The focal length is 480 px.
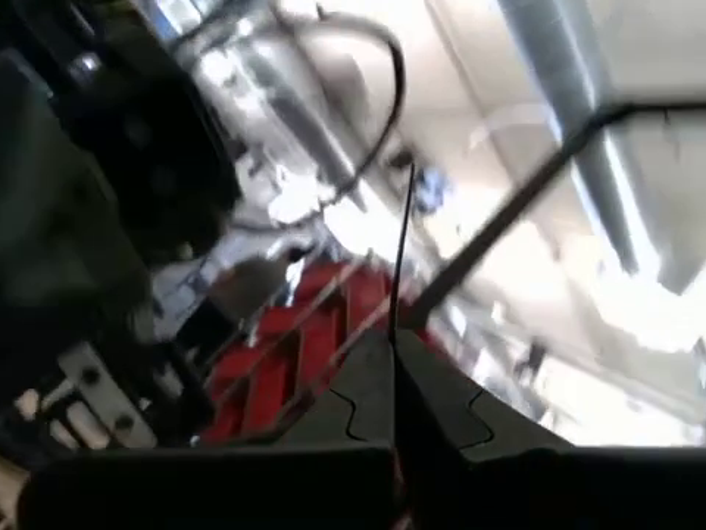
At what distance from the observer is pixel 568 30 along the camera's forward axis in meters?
1.85

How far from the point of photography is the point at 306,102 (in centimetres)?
432.8

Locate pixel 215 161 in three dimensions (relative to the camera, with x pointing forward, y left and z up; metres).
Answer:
(0.179, 0.052, 0.039)

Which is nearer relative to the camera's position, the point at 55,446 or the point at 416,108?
the point at 55,446

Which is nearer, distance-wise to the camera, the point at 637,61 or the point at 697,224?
the point at 637,61

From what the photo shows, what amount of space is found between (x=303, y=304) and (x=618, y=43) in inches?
79.56

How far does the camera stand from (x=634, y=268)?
8.411 ft

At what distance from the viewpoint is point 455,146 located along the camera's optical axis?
12.167ft

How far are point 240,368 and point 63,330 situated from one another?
255.9 cm

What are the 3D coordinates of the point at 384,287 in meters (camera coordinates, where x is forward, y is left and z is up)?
(2.320, -0.151, -0.111)

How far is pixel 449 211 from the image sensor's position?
4004 millimetres

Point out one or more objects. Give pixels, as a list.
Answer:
- strip [394,280]

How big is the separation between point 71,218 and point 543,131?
318.2 centimetres

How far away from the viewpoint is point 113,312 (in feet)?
0.45

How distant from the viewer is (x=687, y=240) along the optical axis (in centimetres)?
270.1

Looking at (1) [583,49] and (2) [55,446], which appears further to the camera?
(1) [583,49]

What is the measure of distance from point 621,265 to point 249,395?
2.07 m

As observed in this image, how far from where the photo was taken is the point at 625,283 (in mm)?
2689
